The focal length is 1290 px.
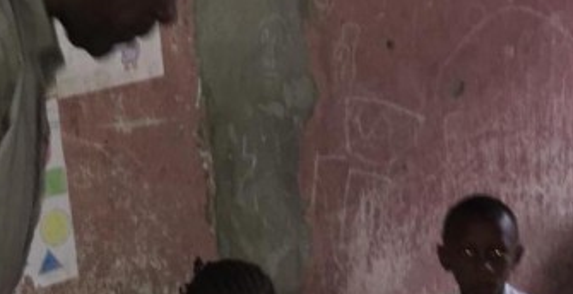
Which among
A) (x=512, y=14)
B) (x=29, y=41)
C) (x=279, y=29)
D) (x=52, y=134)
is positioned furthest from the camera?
(x=512, y=14)

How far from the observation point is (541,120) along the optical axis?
3730mm

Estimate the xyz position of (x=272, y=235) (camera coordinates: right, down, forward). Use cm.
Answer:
(-3, 20, 298)

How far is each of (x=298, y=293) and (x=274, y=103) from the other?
473mm

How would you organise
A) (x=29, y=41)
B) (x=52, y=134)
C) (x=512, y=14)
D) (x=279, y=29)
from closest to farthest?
(x=29, y=41) < (x=52, y=134) < (x=279, y=29) < (x=512, y=14)

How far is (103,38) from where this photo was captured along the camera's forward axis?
1.41m

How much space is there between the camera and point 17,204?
1.36 meters

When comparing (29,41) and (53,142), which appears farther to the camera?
(53,142)

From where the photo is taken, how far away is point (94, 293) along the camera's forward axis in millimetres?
2629

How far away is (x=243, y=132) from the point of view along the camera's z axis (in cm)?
287

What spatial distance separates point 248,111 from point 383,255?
2.12 ft

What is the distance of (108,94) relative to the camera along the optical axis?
2566mm

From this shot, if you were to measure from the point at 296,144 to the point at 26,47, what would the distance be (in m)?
1.68

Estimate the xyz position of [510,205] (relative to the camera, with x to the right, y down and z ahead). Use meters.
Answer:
(0.64, 0.17, 3.67)

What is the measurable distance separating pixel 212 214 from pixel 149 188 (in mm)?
213

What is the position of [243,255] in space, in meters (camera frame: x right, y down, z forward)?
(-0.10, 0.25, 2.93)

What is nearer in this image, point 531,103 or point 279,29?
point 279,29

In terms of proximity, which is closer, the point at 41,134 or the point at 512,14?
the point at 41,134

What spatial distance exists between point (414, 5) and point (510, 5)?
42 centimetres

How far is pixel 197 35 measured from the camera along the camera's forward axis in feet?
8.95

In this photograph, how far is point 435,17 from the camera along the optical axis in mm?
3313

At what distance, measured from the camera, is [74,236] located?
8.38ft

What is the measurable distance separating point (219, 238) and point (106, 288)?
0.32 metres
